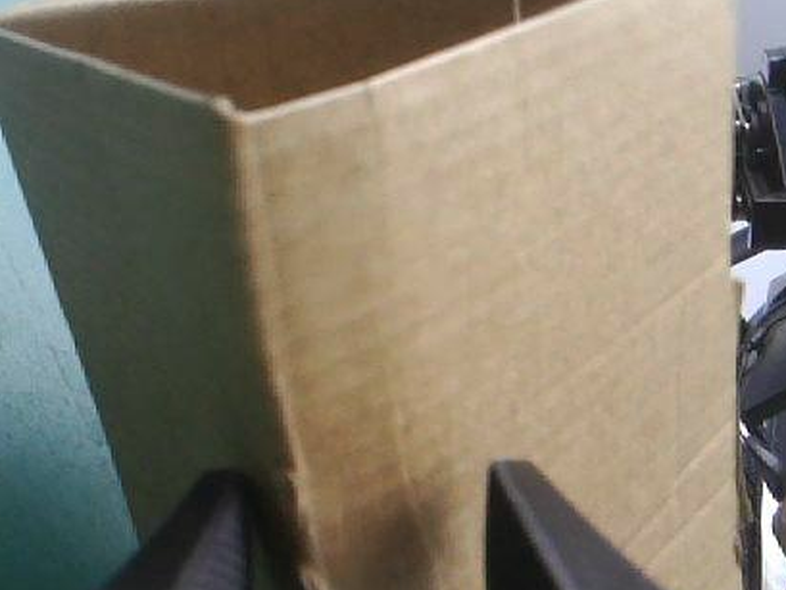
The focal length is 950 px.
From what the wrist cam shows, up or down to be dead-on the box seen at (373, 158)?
up

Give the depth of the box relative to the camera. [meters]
0.103 meters

